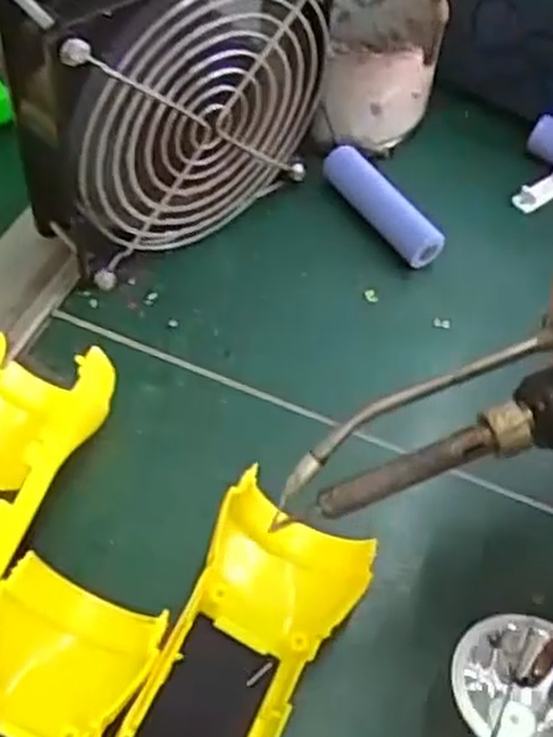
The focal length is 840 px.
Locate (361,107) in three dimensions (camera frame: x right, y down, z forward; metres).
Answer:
(0.038, -0.115, 0.374)

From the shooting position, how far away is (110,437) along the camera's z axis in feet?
0.99

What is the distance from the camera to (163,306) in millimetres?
340

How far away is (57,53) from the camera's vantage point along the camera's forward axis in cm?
24.9

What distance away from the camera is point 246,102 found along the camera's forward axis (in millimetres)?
315

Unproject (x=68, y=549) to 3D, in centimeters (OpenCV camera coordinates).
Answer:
(-6.9, 6.0, 27.5)

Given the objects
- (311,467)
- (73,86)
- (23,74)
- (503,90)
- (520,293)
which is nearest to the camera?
(311,467)

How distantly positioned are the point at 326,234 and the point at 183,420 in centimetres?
11.2

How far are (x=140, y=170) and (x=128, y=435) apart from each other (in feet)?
0.32

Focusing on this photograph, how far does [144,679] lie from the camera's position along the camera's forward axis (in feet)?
0.76

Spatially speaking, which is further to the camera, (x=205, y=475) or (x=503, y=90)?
(x=503, y=90)

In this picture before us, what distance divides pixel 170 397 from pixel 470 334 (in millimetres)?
128

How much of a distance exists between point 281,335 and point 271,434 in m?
0.05

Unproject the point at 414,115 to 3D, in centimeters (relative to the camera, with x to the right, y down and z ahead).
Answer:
(6.5, -11.8, 39.5)

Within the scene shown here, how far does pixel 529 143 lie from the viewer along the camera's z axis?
411mm

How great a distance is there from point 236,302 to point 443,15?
16.2 cm

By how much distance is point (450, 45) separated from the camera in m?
0.41

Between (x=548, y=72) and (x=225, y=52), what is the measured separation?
181mm

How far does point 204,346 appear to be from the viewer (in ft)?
1.09

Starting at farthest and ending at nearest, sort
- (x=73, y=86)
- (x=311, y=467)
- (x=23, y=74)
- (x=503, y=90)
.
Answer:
(x=503, y=90) > (x=23, y=74) > (x=73, y=86) > (x=311, y=467)

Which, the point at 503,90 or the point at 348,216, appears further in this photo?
the point at 503,90

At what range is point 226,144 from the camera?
0.33 metres

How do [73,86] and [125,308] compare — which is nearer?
[73,86]
